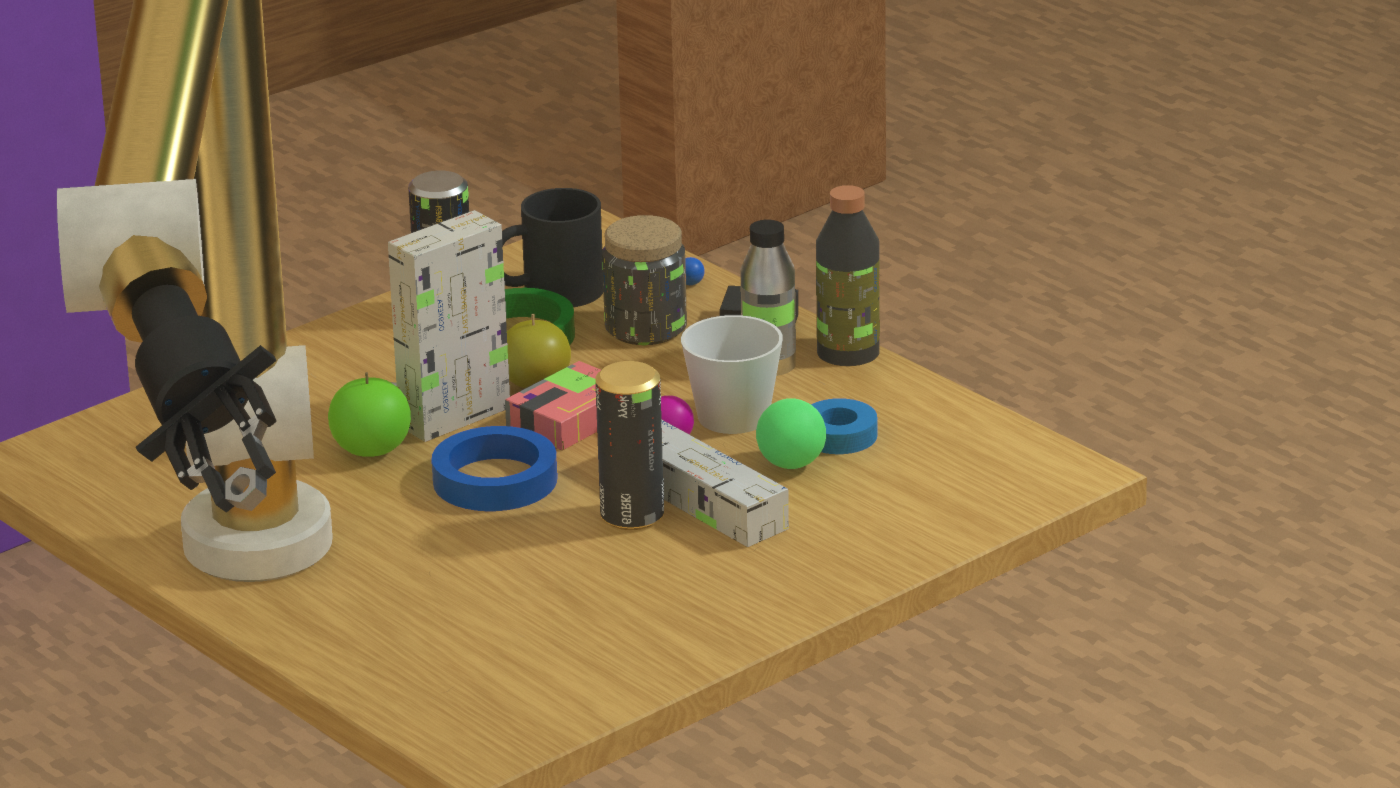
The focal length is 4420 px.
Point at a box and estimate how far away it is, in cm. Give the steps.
Pixel: (721, 489)
Opposite edges: (663, 460), (787, 528)
Size in pixels = √((787 − 663)² + (528 − 460)²) = 141 px
Real size ≈ 12.1 cm
Distance from the camera = focal length × real size ÷ size in pixels = 4420 × 12.1 ÷ 141 = 379.3 cm
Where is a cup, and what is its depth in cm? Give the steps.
Pixel: (732, 370)
Opposite edges: (732, 315), (732, 433)
Size in pixels = 433 − 315 = 118 px
Real size ≈ 10.7 cm
Distance from the camera = focal length × real size ÷ size in pixels = 4420 × 10.7 ÷ 118 = 400.8 cm
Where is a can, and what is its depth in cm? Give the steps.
Pixel: (629, 445)
Opposite edges: (627, 361), (632, 529)
Size in pixels = √((632 − 627)² + (529 − 361)²) = 168 px
Real size ≈ 14.1 cm
Distance from the camera = focal length × real size ÷ size in pixels = 4420 × 14.1 ÷ 168 = 371.0 cm
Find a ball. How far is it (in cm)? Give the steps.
Pixel: (791, 433)
Opposite edges: (791, 398), (791, 468)
Size in pixels = 468 − 398 = 70 px
Real size ≈ 5.9 cm
Distance from the camera = focal length × real size ÷ size in pixels = 4420 × 5.9 ÷ 70 = 372.5 cm
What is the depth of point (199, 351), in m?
3.123
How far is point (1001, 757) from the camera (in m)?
4.876
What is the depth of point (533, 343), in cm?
383.1
